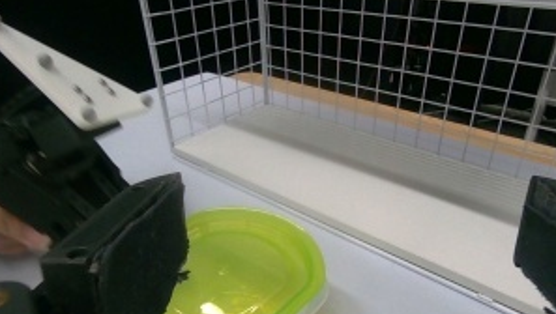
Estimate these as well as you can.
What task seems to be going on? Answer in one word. Grasping
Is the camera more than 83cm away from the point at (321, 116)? no
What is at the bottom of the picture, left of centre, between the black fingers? It is a round, yellow-green plastic lid or container.
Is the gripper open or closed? The gripper is open.
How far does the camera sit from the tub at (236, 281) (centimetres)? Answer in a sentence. It's 21.6cm away.
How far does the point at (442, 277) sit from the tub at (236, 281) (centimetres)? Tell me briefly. Estimated: 15.2cm.
